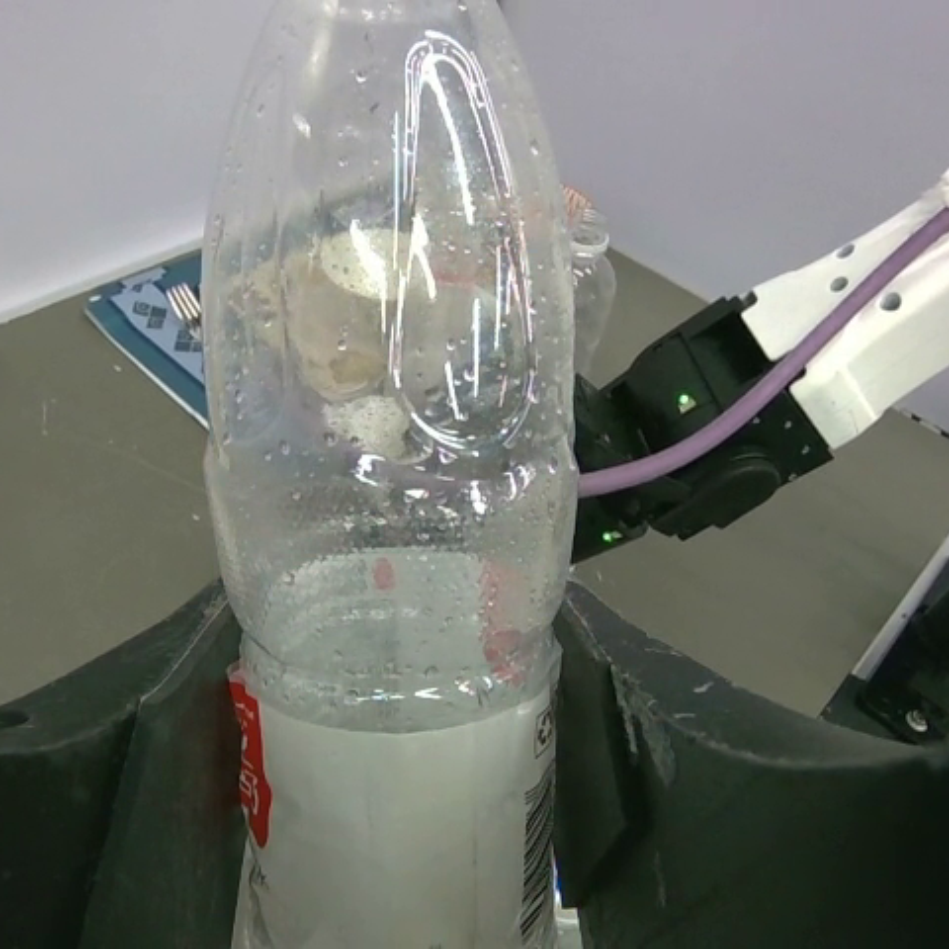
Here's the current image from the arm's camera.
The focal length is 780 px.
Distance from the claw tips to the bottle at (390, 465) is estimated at 6.0cm.
